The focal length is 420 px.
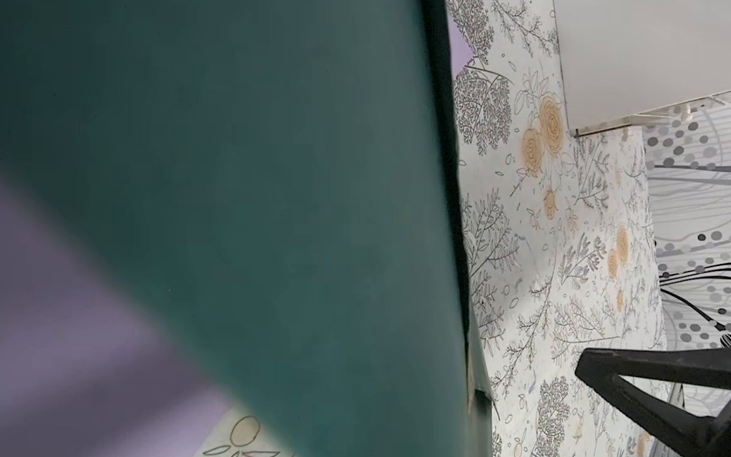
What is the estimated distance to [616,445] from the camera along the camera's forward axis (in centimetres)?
35.5

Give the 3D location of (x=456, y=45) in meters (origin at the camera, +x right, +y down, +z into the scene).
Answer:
(0.048, -0.088, 0.219)

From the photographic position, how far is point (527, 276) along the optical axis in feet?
0.85

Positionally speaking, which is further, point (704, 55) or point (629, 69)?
point (629, 69)

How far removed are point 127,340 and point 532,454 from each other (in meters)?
0.23

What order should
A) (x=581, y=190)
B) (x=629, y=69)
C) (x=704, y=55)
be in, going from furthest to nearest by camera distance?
(x=581, y=190) > (x=629, y=69) > (x=704, y=55)

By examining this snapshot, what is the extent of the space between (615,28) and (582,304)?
0.20 m

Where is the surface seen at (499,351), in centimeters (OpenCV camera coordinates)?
(7.7, 6.6, 22.8)

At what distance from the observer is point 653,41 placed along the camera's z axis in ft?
0.88

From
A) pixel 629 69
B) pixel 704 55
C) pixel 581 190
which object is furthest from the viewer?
pixel 581 190

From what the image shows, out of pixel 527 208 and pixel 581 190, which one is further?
pixel 581 190

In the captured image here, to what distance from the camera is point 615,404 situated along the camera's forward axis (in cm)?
15.8

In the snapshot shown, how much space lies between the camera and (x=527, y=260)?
0.26 metres

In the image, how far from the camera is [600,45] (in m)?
0.29

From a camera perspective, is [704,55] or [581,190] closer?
[704,55]

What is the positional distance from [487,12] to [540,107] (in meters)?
0.08

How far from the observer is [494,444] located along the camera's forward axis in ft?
0.71

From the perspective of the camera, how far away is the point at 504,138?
0.25m

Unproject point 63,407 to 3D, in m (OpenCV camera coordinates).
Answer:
(-0.065, 0.038, 0.109)

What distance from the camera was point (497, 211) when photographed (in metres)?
0.24

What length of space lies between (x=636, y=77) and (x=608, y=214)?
0.14 m

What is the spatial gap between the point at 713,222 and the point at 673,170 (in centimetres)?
8.7
